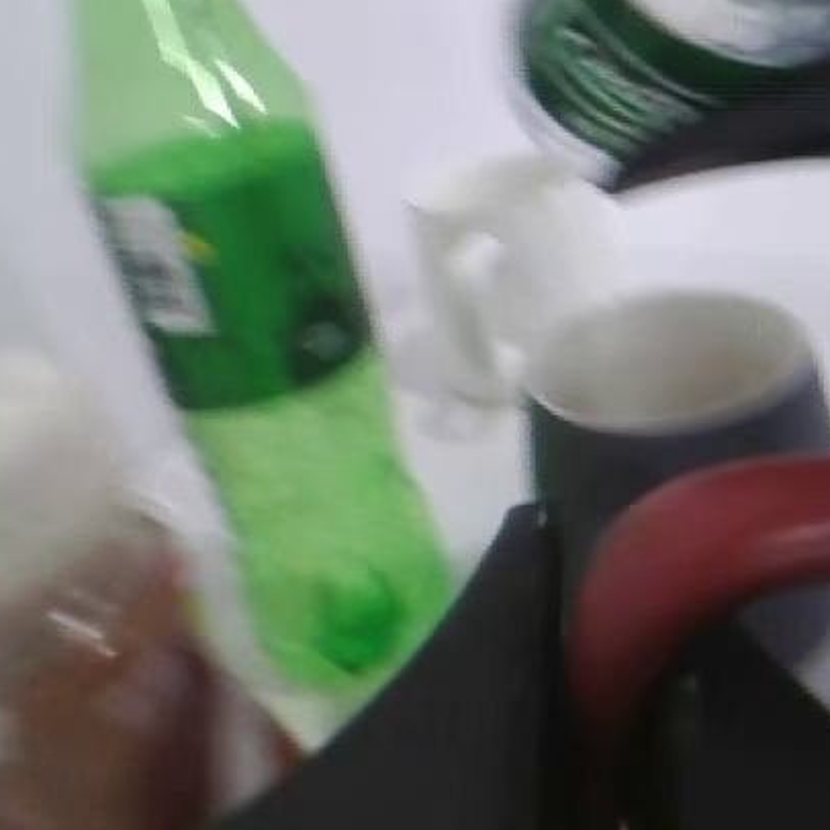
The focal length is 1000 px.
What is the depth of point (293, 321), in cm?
25.4
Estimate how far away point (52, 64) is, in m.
0.40
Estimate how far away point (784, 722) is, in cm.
7.4
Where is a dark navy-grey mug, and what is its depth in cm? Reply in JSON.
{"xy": [661, 387], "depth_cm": 28.8}
